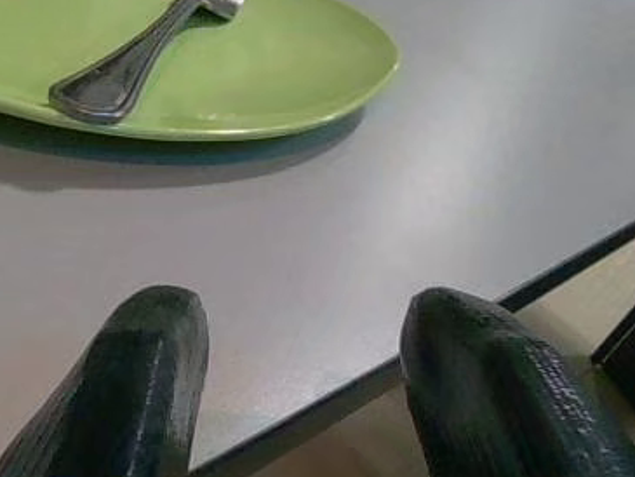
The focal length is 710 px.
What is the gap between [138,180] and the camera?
0.182 m

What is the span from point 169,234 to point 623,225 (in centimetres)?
18.1

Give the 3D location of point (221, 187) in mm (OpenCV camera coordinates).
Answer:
(-27, -14, 194)

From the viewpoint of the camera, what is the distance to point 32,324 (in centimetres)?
13.3

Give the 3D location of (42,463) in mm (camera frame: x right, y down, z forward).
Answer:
(-26, 21, 63)

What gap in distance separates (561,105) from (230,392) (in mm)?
266

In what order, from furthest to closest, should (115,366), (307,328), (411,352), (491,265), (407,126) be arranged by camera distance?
(407,126), (491,265), (307,328), (411,352), (115,366)

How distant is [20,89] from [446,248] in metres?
0.130

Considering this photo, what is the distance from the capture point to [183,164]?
7.68 inches

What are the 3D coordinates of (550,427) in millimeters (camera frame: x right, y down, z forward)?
(22, 18, 68)

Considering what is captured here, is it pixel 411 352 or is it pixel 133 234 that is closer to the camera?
pixel 411 352

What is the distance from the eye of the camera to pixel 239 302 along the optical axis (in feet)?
0.529

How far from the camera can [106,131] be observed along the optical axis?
0.581ft

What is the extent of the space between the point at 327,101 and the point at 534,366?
0.180m

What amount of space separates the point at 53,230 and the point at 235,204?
2.04 inches

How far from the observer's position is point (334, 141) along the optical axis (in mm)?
239

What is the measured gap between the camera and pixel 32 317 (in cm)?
13.4

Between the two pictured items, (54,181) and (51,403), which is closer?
(51,403)

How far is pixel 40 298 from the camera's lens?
0.456 feet

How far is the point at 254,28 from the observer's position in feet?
0.920

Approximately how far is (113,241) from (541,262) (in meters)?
0.136

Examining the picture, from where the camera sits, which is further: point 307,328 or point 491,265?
point 491,265

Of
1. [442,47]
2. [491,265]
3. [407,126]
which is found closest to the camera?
[491,265]
